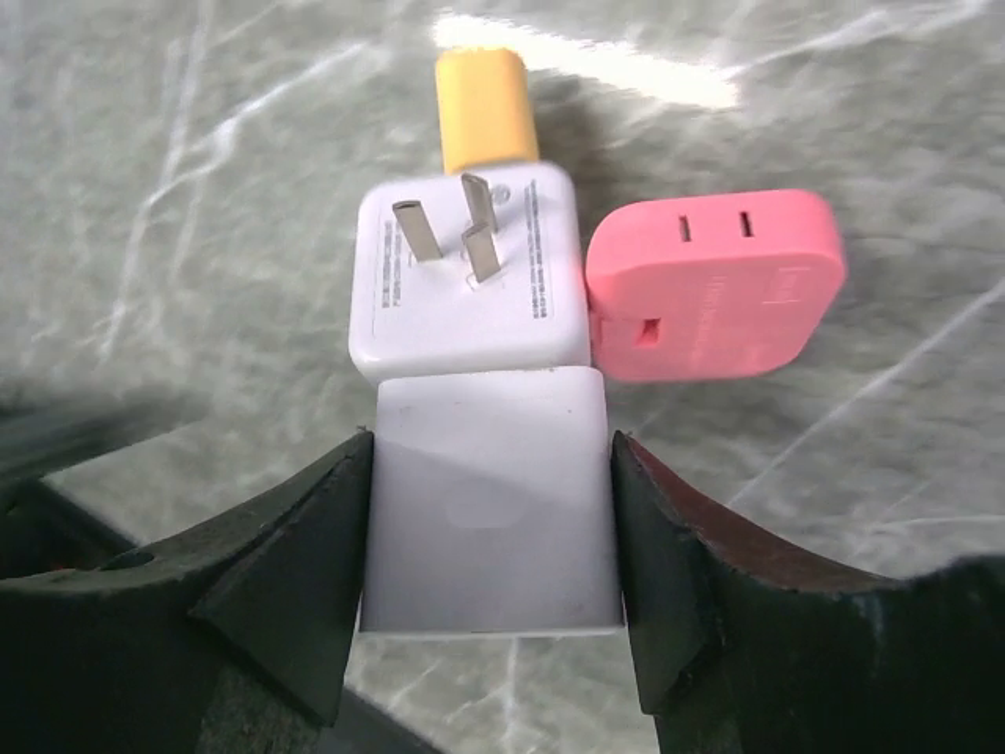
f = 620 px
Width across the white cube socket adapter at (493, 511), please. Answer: roughly 5.0 cm
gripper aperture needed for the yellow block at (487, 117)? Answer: Something like 2.4 cm.
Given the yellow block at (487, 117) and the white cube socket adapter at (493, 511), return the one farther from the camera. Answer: The yellow block is the farther one.
